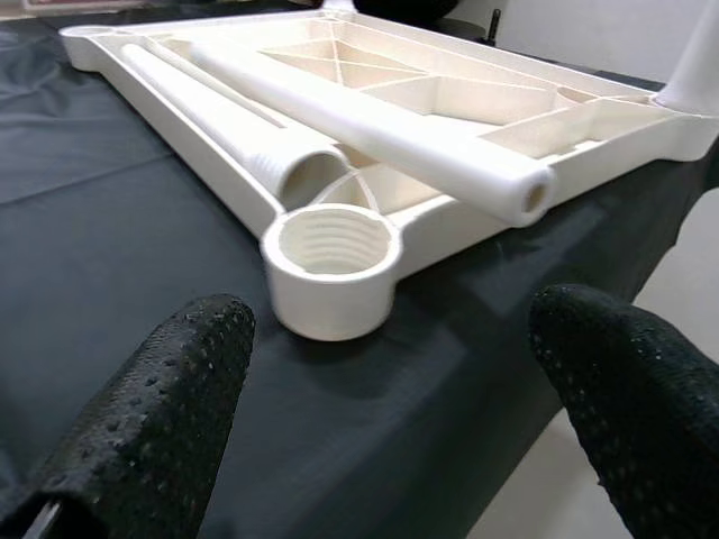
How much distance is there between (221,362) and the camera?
82 millimetres

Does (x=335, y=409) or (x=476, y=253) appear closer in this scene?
(x=335, y=409)

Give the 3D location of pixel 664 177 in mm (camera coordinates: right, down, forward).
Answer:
(247, -74, 366)

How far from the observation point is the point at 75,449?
54mm

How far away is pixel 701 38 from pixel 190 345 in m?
0.469

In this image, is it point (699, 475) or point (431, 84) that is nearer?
point (699, 475)

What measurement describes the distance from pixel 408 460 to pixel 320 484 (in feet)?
0.125

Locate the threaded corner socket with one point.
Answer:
(330, 264)

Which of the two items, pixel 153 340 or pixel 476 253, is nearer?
pixel 153 340

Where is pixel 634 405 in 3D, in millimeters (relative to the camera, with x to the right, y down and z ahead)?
(42, 21, 69)

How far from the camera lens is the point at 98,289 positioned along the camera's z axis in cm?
22.9

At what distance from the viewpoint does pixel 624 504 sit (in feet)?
0.232

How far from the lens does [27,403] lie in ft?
0.582

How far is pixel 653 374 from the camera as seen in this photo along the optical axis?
6.7 cm

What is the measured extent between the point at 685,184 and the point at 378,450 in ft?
1.236

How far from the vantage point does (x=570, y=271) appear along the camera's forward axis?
26.5cm

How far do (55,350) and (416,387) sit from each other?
15.7cm

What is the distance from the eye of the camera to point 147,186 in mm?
309
